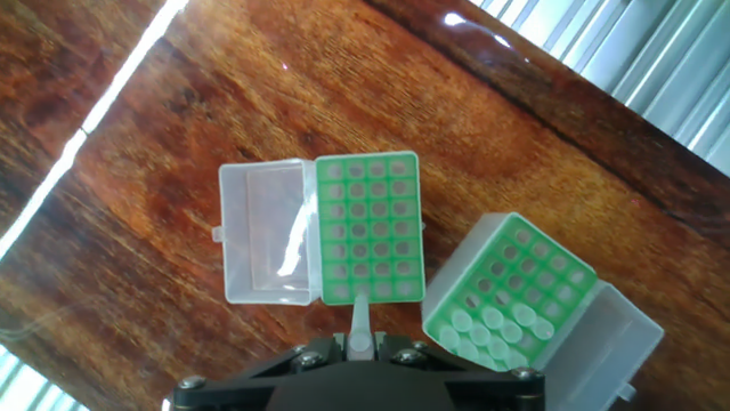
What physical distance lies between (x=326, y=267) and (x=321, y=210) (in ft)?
0.155

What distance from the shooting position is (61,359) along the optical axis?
1.880ft

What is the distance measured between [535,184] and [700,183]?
0.171m

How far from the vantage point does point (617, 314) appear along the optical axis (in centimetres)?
47.2

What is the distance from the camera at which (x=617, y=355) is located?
0.480 m

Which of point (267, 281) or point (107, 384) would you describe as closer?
point (267, 281)

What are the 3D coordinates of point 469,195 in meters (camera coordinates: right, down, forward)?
(0.108, -0.006, 0.552)

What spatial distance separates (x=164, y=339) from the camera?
568 mm

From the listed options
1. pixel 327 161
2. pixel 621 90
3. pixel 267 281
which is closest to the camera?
pixel 327 161

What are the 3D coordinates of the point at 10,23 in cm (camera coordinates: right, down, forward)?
(-39.7, -19.7, 57.1)

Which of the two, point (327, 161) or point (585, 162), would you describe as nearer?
point (327, 161)

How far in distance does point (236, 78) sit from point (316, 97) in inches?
3.52

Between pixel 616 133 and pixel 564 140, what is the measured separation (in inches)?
2.15

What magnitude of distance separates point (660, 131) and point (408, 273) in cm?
32.6

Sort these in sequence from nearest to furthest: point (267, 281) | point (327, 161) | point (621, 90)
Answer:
1. point (327, 161)
2. point (267, 281)
3. point (621, 90)

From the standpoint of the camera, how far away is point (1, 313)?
1.887 ft

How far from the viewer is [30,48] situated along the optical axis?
22.46 inches

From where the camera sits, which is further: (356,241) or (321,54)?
(321,54)

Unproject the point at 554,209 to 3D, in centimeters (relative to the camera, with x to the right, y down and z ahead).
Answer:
(19.8, 0.9, 54.8)

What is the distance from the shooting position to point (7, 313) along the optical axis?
22.64 inches

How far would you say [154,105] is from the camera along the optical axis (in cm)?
56.5

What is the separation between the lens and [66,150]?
0.570 meters

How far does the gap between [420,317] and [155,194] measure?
0.319 m
